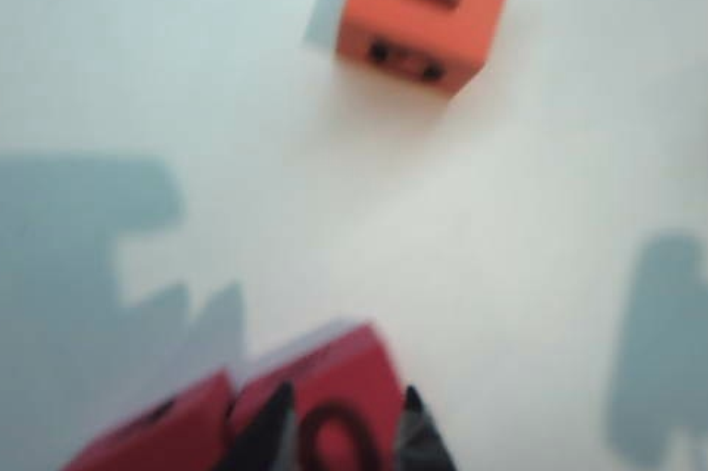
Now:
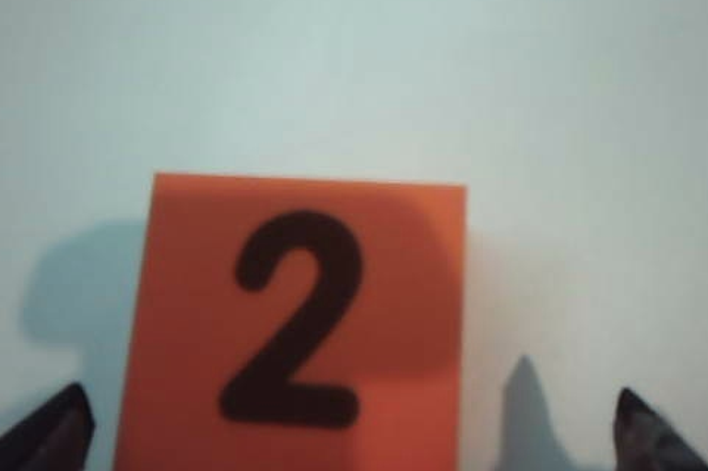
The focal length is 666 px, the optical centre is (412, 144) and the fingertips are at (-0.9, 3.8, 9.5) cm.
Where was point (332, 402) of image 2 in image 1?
[447, 0]
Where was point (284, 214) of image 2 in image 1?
out of view
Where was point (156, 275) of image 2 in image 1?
out of view
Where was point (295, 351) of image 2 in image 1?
out of view
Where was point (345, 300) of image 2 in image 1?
out of view
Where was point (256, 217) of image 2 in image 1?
out of view
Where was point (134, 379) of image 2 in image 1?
out of view
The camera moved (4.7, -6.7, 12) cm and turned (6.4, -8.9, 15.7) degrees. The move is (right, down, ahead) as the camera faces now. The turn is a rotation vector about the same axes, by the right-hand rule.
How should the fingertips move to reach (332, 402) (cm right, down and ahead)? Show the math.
Same point in image 1: (447, 0)
Lens distortion: small
Corrected for the turn = (447, 0) rotated by (-6.4, 8.9, -15.7) degrees = (519, 56)
Parallax in y = 56 - 402 = -346 px
Pixels from centre = 56 - 144 = -88 px
Depth = (focal length * move down - pixels from centre * move ahead) / parallax = (666 * (-6.7) - (-88) * 12) / (-346) = (-4462.2 - (-1056)) / (-346) = -3406.2 / (-346) = 9.8 cm
Right of the camera = (x - centre x) * depth / focal length = (332 - 412) * 9.8 / 666 = -1.2 cm
Down from the camera = (y - centre y) * depth / focal length = (402 - 144) * 9.8 / 666 = 3.8 cm
Offset = (right, down, depth) - fingertips = (-1.2, 3.8, 9.8) - (-0.9, 3.8, 9.5) = (-0.3, 0.0, 0.3) cm
Is that point where the fingertips would close? yes
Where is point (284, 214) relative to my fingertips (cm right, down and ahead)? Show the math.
Same point in image 1: out of view, so can't triangulate
Depth by eye ~ 10.6 cm
Right of the camera = (x - centre x) * depth / focal length = (284 - 412) * 10.6 / 666 = -2.0 cm
Down from the camera = (y - centre y) * depth / focal length = (214 - 144) * 10.6 / 666 = 1.1 cm
Offset = (right, down, depth) - fingertips = (-2.0, 1.1, 10.6) - (-0.9, 3.8, 9.5) = (-1.1, -2.7, 1.1) cm
Is that point where the fingertips would close? no
